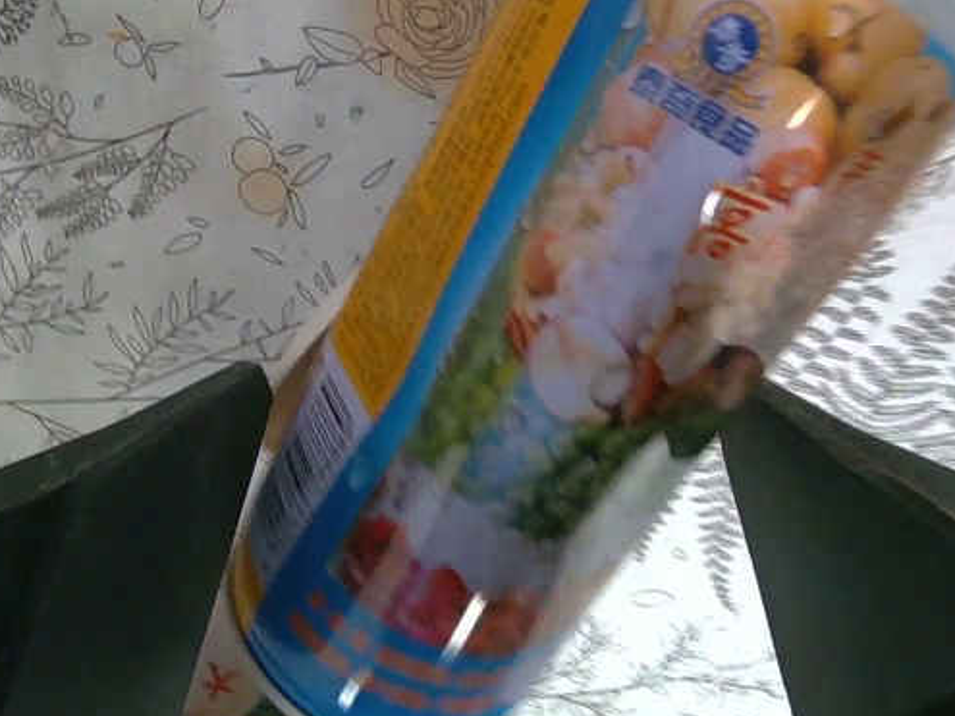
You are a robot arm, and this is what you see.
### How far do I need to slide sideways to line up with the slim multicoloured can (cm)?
1.7 to the right

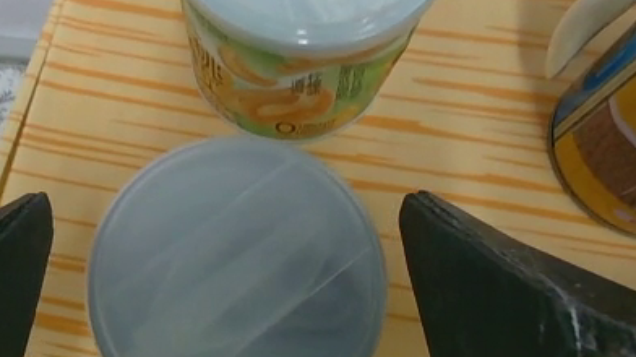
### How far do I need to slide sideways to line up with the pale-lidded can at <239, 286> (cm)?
0.3 to the right

